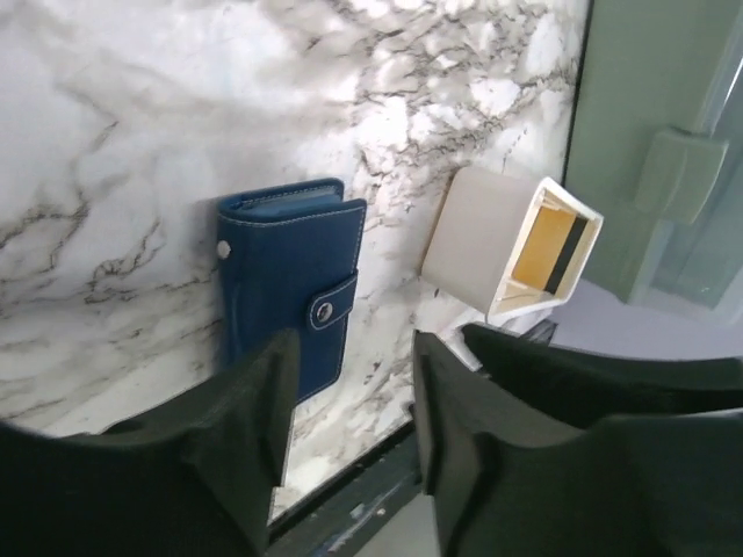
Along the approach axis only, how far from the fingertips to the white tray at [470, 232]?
0.133 m

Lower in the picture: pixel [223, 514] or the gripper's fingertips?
Pixel [223, 514]

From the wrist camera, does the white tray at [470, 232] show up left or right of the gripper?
Right

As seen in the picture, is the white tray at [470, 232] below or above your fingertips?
Above

